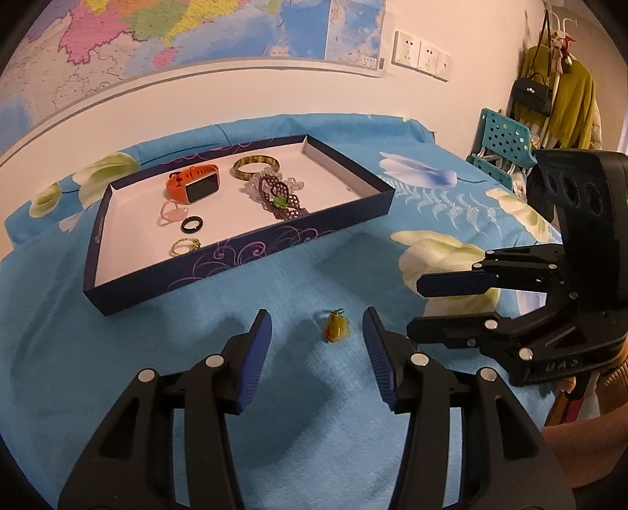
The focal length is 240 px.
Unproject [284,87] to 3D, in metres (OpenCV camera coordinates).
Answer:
(-0.055, -0.288, 0.347)

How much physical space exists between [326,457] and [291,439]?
0.022 m

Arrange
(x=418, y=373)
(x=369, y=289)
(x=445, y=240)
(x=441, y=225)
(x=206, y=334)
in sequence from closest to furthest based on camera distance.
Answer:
(x=418, y=373) < (x=206, y=334) < (x=369, y=289) < (x=445, y=240) < (x=441, y=225)

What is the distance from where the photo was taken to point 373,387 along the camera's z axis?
5.04 inches

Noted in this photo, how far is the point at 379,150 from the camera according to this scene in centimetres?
40.7

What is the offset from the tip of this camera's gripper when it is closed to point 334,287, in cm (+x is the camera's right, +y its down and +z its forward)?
(1.4, -0.8, 5.1)

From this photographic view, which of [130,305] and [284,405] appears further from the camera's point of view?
[130,305]

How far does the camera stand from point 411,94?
0.485 meters

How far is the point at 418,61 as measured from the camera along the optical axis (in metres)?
0.413

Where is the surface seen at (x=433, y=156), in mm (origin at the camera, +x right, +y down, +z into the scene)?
(246, -202, 437)

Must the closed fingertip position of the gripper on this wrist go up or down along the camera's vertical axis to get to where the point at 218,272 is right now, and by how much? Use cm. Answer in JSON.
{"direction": "up", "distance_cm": 1.9}

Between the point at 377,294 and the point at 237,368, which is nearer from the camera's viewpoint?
the point at 237,368

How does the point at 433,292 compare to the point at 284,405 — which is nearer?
the point at 284,405

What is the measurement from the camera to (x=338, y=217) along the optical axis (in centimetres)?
21.4

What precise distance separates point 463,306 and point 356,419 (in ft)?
0.425

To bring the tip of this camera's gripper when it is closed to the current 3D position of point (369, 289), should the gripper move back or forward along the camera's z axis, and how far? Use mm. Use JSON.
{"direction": "forward", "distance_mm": 52}

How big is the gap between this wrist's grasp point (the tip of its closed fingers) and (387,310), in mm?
66

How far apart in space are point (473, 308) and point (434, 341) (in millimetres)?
87

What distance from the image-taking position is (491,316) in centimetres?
10.0

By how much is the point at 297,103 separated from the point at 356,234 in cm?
30.5

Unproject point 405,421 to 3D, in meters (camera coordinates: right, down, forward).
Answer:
(0.053, 0.100, 0.111)

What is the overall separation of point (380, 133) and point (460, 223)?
1.060 ft

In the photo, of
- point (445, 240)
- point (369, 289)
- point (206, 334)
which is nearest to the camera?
point (206, 334)

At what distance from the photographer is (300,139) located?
0.341 metres

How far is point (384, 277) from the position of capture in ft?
0.634

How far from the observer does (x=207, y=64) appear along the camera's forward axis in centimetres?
25.4
